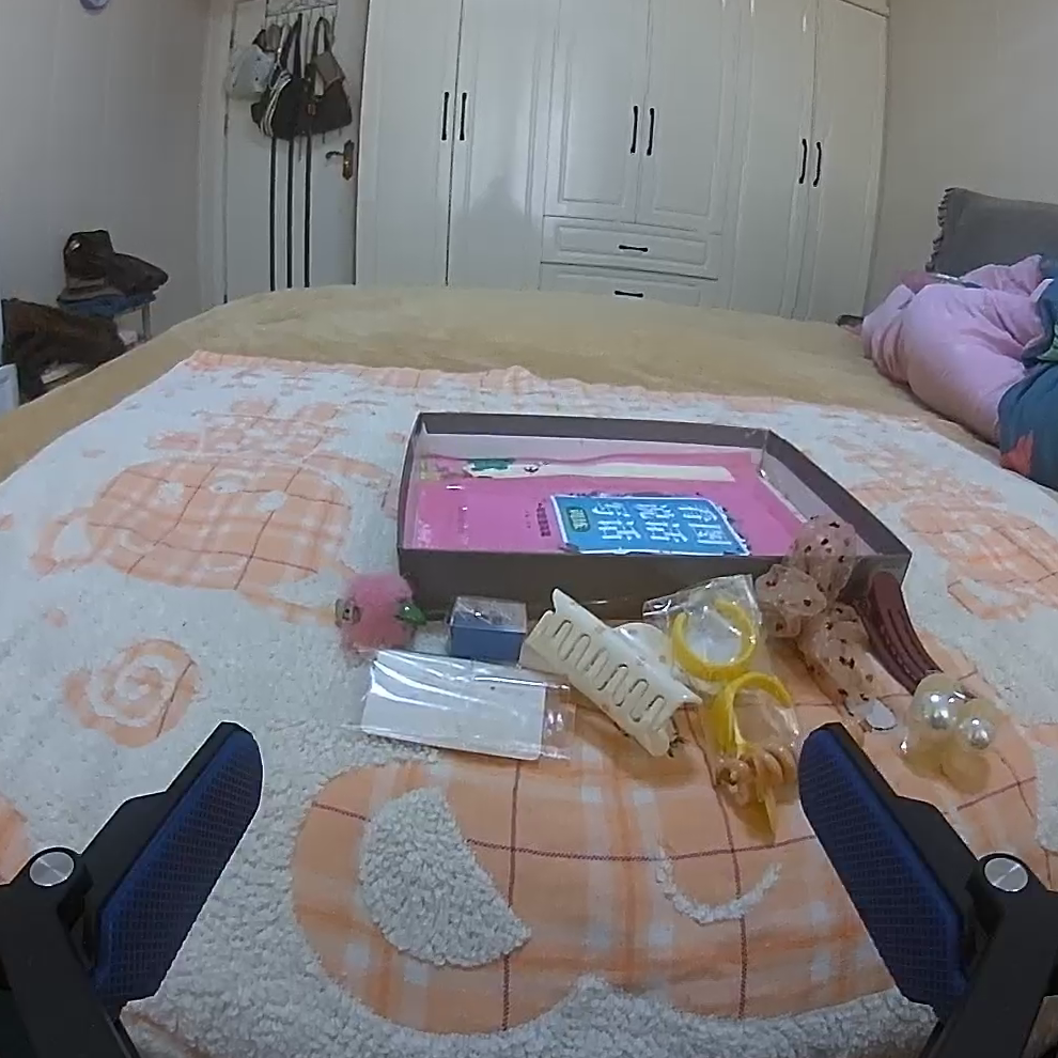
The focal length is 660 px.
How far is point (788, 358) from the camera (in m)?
1.156
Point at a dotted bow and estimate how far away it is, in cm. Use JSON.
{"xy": [821, 589], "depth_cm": 31.0}
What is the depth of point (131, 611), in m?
0.299
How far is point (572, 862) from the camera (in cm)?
20.1
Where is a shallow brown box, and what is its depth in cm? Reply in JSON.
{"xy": [848, 503], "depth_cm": 42.2}
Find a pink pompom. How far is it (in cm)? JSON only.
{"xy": [377, 612], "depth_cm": 27.8}
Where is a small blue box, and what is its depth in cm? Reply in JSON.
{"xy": [486, 628], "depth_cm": 26.6}
